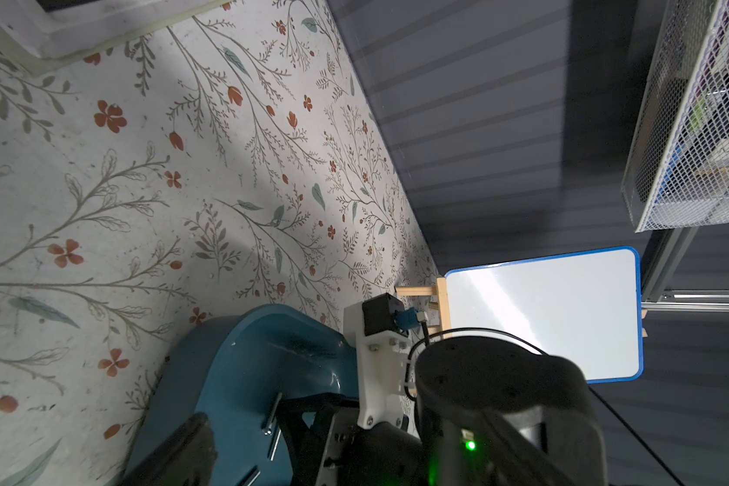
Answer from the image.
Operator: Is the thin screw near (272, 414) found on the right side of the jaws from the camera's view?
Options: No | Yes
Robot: No
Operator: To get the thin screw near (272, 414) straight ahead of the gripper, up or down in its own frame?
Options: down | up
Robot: down
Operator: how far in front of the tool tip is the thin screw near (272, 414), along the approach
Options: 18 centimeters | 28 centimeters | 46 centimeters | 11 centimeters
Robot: 11 centimeters
